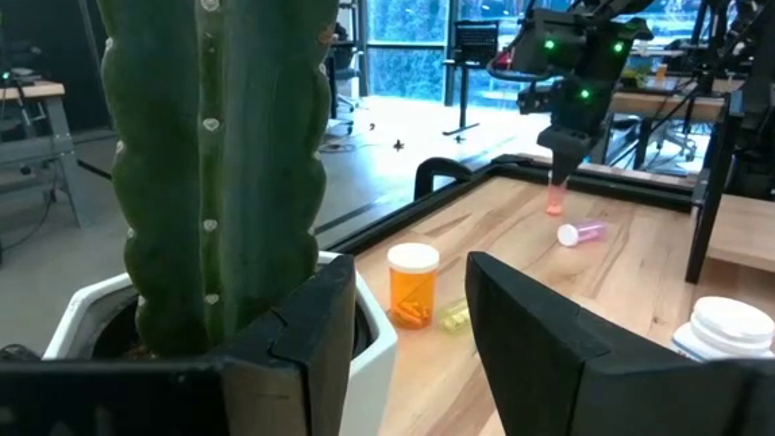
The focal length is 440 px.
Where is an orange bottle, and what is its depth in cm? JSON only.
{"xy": [413, 258], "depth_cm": 38.1}
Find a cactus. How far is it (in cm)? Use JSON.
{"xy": [216, 85], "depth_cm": 11.7}
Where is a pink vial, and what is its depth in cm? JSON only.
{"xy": [588, 231], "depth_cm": 57.1}
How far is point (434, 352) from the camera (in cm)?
36.3
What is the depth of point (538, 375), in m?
0.069
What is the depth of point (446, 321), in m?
0.396
